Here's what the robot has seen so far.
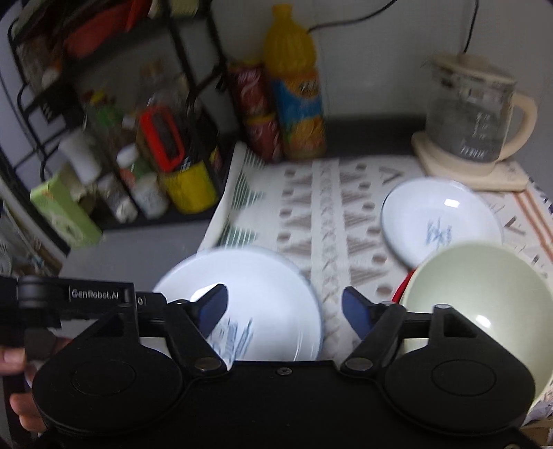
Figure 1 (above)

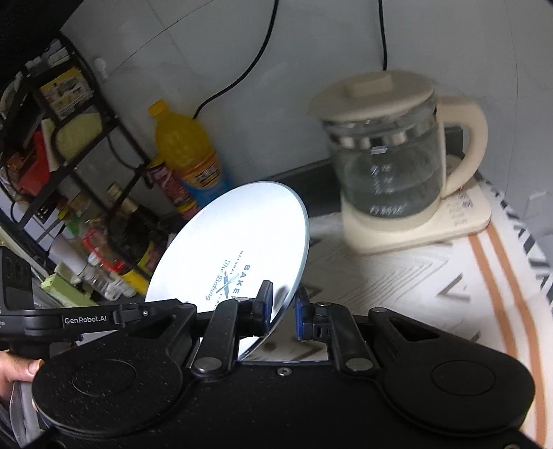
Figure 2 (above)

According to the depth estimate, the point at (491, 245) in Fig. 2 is 26.8 centimetres from the camera.
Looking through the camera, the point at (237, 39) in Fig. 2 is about 31.2 centimetres away.
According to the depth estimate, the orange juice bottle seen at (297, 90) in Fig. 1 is 35.7 centimetres from the camera.
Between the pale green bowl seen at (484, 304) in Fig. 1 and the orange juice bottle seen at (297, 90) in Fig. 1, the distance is 37.8 centimetres.
